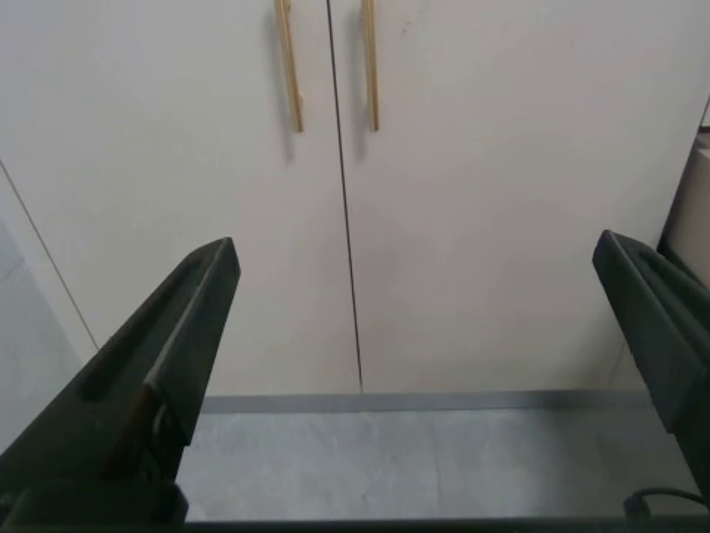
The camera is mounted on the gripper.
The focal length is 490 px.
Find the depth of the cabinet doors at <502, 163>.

Close to 0.569 metres.

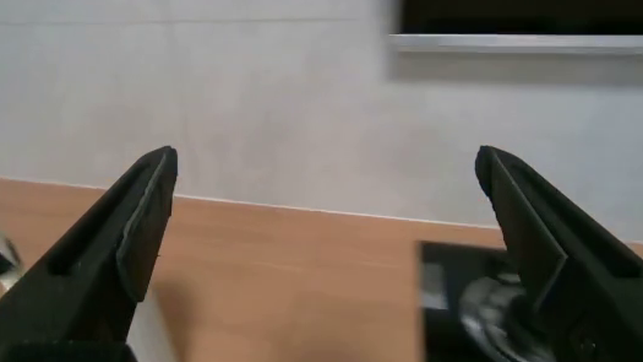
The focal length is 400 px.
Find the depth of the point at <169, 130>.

Close to 0.878 metres.

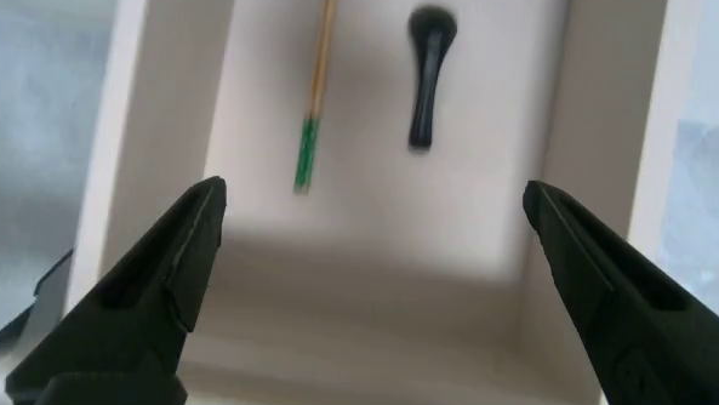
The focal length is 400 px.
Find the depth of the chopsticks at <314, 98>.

Close to 0.391 metres.

